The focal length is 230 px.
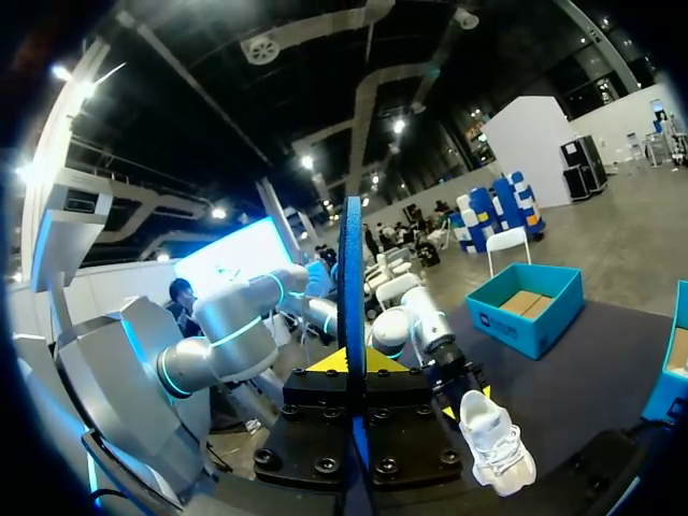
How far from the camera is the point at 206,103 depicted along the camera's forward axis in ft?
8.38

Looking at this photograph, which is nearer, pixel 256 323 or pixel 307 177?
pixel 256 323

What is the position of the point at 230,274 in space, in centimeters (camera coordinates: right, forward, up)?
(-109.7, 171.4, -8.8)

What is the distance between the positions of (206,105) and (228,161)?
166.1cm

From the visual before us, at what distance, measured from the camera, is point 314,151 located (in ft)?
17.71

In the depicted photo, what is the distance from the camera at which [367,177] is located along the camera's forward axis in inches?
266.44

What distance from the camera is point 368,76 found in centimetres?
367.0

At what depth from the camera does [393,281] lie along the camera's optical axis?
2.18 meters

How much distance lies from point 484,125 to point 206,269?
23.102 feet

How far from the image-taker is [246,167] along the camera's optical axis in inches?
183.19

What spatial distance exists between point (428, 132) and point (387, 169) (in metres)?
1.86

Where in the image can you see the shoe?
[497,435]

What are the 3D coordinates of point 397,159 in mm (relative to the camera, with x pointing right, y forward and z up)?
(1235, 6724, 3397)

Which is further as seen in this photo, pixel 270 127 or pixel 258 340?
pixel 270 127

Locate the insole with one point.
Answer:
[352, 280]

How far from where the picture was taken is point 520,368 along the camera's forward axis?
1.559 feet

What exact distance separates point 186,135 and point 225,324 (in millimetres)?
4713

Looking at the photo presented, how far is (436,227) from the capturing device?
20.311 ft

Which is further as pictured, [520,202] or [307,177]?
[307,177]
